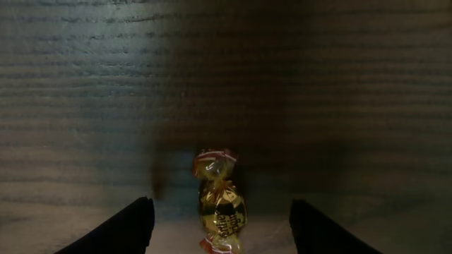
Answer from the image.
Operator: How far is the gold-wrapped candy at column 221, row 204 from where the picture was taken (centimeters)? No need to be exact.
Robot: 9 cm
